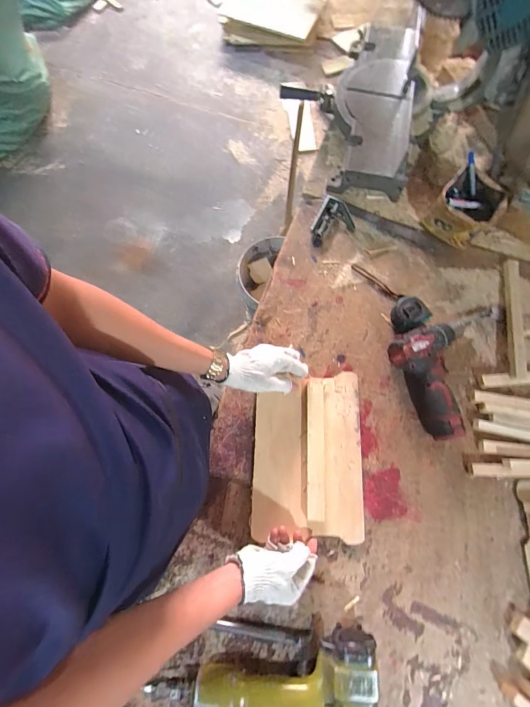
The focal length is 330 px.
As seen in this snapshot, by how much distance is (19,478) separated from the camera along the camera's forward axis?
0.684 ft

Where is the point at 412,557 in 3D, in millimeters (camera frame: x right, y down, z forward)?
(238, 328, 533)

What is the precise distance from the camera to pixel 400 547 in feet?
1.763

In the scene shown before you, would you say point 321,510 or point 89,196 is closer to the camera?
point 321,510

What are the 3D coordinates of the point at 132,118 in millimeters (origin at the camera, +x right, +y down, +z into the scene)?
(-658, -1164, 1640)

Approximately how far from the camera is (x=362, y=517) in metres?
0.553

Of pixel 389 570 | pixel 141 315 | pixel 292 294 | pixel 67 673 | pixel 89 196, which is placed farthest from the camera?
pixel 89 196

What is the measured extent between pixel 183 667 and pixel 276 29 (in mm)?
2330

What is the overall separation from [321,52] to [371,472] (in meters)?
1.895

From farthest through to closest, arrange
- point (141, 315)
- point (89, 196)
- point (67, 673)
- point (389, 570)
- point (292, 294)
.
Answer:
1. point (89, 196)
2. point (292, 294)
3. point (389, 570)
4. point (141, 315)
5. point (67, 673)

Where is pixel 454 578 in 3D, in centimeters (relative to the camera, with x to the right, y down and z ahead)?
(30.4, 36.3, 53.2)

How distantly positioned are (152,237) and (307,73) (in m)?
1.061

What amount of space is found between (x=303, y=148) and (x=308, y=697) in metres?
1.862

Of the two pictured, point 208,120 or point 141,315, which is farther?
point 208,120

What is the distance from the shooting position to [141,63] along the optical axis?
5.570 feet

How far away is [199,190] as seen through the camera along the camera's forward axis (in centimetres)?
157.6

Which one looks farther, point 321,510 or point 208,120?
point 208,120

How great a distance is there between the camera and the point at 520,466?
22.01 inches

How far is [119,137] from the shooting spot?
162.8cm

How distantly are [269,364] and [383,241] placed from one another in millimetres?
379

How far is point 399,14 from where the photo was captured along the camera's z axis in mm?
835

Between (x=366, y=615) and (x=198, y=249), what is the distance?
1.395 meters

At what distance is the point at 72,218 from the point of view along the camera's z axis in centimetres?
147.7
